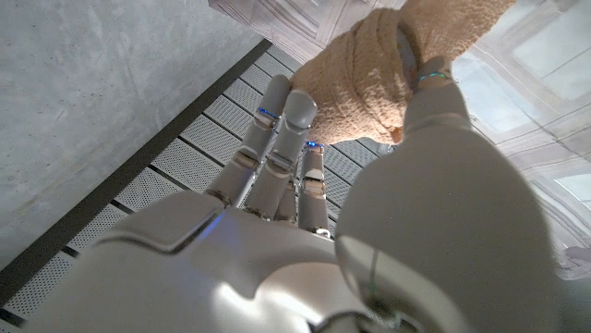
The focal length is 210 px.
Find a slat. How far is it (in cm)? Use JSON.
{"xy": [179, 161], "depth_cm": 104.7}
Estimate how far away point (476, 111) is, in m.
0.51
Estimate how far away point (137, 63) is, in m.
0.72
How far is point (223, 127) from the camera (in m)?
1.23
